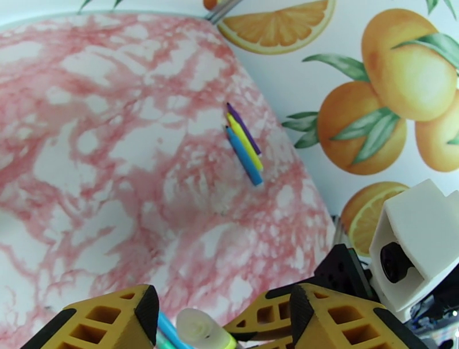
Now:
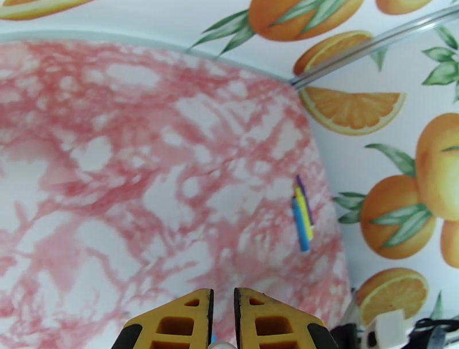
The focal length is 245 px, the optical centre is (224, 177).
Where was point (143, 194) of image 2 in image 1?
[33, 165]
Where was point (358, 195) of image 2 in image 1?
[309, 114]
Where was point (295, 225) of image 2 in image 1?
[237, 158]
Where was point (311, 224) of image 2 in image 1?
[258, 152]
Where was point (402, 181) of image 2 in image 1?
[355, 88]
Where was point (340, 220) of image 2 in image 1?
[297, 145]
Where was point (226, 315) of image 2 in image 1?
[174, 284]
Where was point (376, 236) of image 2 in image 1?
[342, 154]
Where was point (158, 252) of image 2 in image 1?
[62, 227]
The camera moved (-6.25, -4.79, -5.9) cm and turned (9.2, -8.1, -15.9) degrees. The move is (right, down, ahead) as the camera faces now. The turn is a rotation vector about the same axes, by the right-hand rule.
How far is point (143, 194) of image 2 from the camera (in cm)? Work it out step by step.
Match in image 1: (33, 165)
Lens distortion: too large to triangulate
Depth by eye ≈ 27.0 cm
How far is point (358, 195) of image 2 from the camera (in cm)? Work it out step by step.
Match in image 1: (309, 114)
Lens distortion: too large to triangulate
Depth by eye ≈ 65.7 cm
